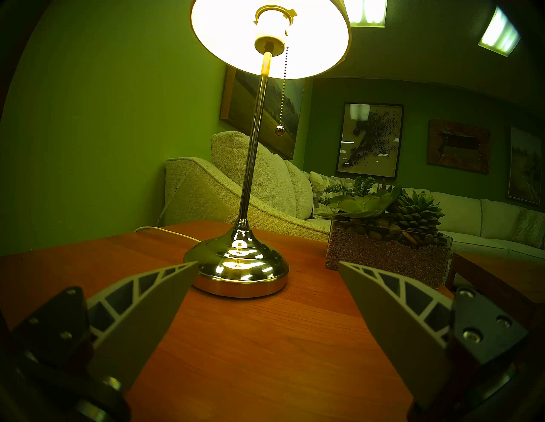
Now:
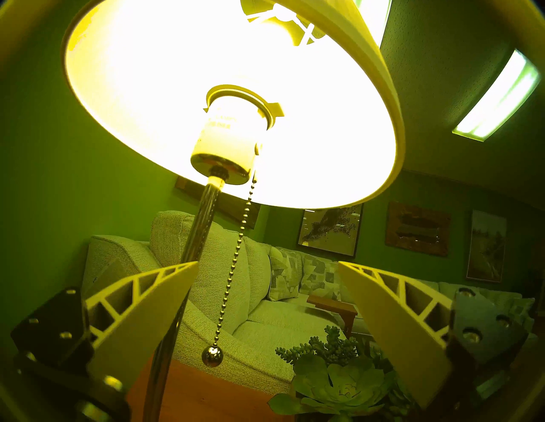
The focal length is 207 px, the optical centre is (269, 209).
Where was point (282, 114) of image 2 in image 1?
[296, 14]
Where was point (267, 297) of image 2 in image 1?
[312, 216]
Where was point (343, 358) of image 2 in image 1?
[366, 194]
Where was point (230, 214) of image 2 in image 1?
[271, 144]
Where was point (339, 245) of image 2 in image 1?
[380, 168]
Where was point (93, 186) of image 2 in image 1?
[160, 121]
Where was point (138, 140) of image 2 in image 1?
[218, 47]
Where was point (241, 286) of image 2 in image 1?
[287, 193]
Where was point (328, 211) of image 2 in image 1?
[366, 135]
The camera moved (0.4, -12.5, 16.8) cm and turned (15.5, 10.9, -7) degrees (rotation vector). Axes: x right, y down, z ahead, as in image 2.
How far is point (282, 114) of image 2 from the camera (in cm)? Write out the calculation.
Same point in image 1: (296, 14)
Lens distortion: too large to triangulate
Depth by eye ≈ 14.1 cm
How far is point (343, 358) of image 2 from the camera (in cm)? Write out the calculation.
Same point in image 1: (366, 194)
Lens distortion: too large to triangulate
Depth by eye ≈ 29.5 cm
